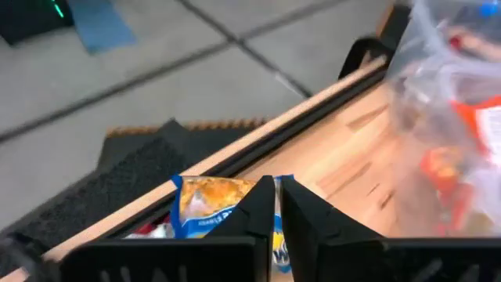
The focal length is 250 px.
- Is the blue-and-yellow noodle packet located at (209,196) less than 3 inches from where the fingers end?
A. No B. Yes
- A
